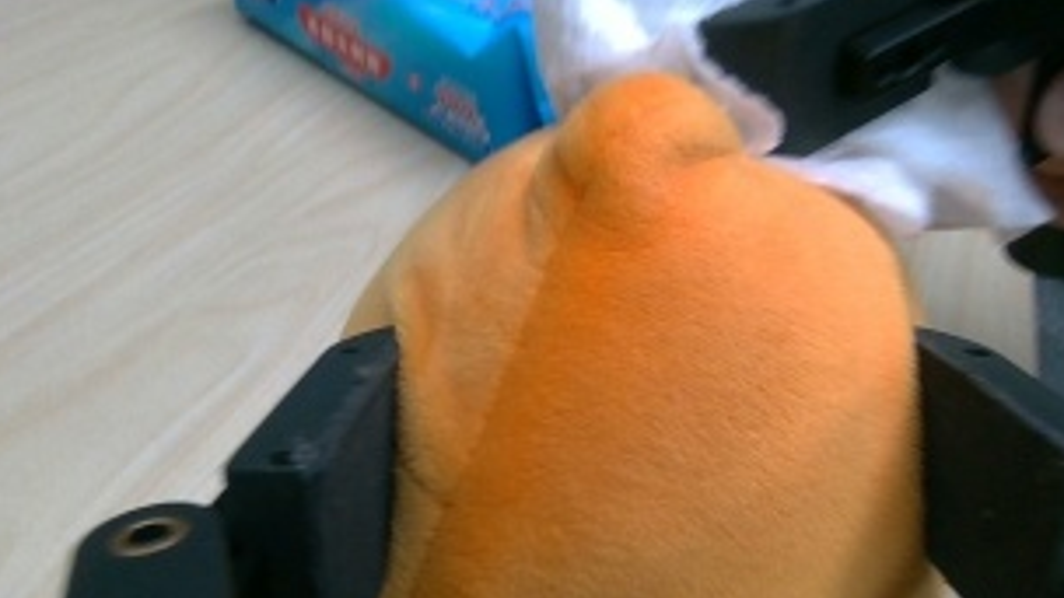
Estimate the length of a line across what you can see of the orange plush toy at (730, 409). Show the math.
Physical size ~ 5.8 cm
Endpoints: (400, 409), (915, 409)
Apparent size = 915 - 400 = 515 px
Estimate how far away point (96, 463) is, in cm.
18.7
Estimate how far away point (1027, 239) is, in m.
0.193
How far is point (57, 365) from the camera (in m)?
0.206
